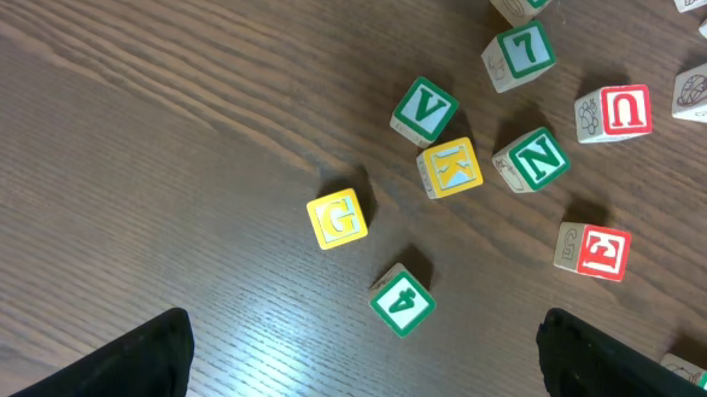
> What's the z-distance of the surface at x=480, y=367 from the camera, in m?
0.262 metres.
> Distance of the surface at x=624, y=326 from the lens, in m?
0.260 metres.
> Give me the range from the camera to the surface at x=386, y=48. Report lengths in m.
0.266 metres.
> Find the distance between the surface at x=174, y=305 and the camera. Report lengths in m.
0.267 metres.
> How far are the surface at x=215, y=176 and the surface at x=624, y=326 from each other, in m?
0.295 metres.
